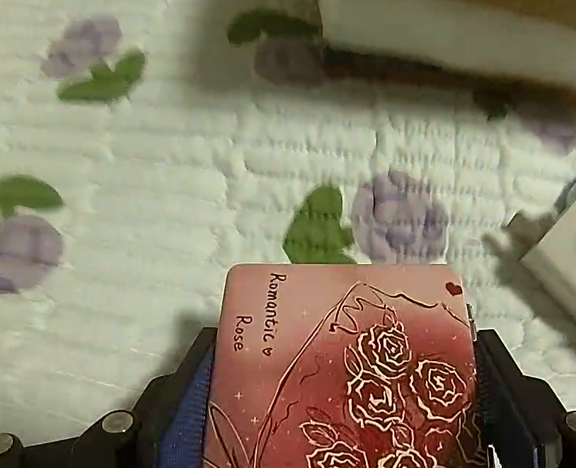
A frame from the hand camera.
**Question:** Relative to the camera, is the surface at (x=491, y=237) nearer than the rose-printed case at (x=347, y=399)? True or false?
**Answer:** False.

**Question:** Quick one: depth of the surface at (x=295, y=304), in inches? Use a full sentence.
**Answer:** From the viewpoint of this photo, the surface at (x=295, y=304) is 4 in away.

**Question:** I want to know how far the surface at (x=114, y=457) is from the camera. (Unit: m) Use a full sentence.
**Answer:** From the lens, the surface at (x=114, y=457) is about 0.07 m away.

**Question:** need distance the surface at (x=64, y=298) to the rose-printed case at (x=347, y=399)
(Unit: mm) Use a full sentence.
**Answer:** The surface at (x=64, y=298) and the rose-printed case at (x=347, y=399) sit about 108 mm from each other.

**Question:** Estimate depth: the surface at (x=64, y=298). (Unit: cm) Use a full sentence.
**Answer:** The surface at (x=64, y=298) lies at roughly 14 cm from the camera.

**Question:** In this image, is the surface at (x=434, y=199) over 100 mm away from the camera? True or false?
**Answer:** True.

